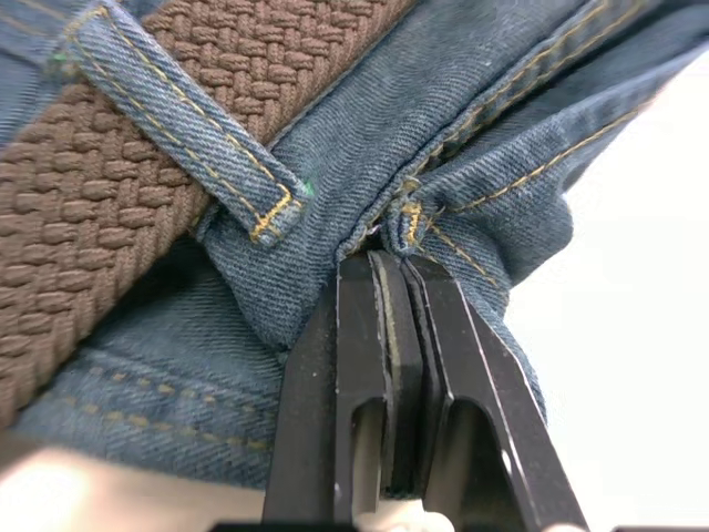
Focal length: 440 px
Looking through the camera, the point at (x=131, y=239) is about 8.2 cm away.
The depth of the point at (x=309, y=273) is 8.7 cm.
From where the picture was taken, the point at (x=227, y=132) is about 8.4 cm away.
